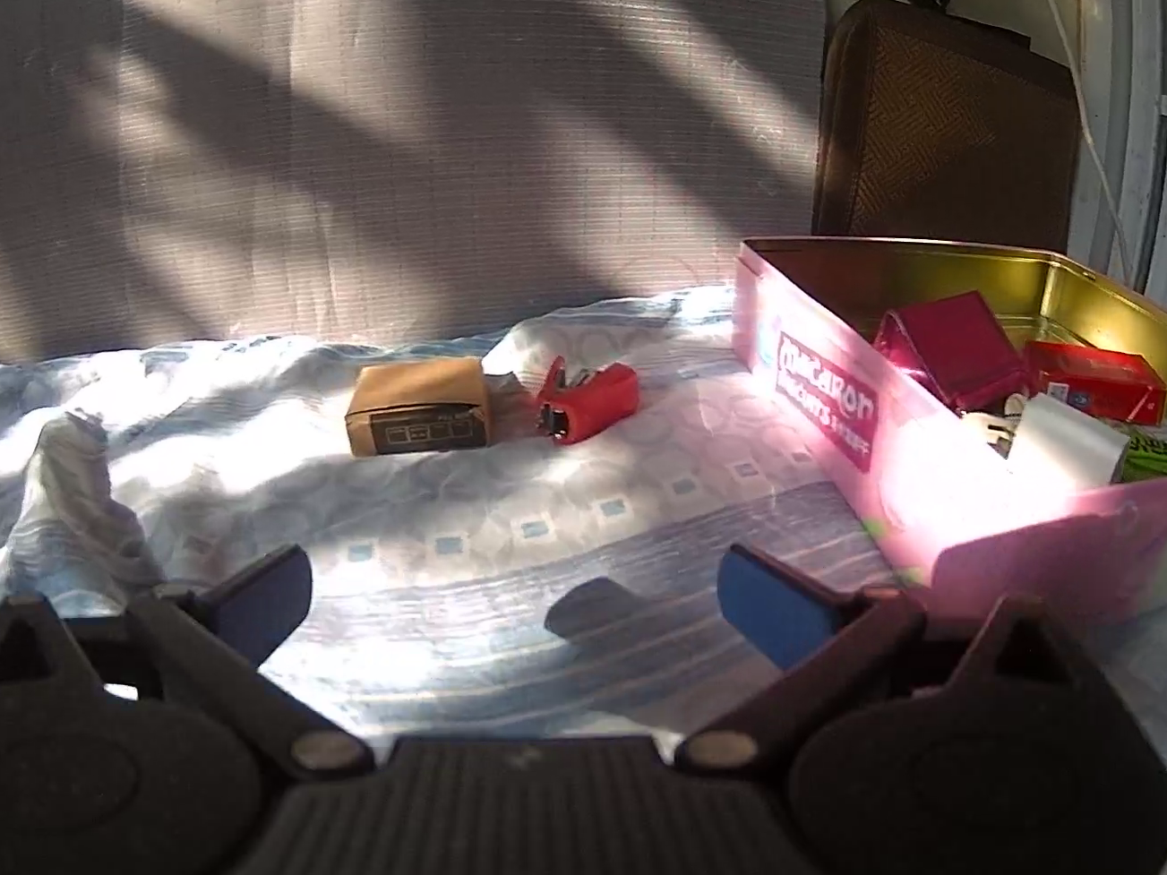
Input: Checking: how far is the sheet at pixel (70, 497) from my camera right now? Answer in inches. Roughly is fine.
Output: 10 in or so.
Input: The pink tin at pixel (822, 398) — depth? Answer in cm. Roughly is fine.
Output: Approximately 28 cm.
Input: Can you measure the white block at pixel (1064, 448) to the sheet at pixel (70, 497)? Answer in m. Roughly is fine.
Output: It's about 0.43 m.
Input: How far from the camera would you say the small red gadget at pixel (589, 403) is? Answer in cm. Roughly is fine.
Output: Its depth is about 31 cm.
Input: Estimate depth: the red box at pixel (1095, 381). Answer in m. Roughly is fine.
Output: Estimated at 0.26 m.
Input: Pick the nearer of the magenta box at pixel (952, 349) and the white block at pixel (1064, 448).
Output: The white block, it seems.
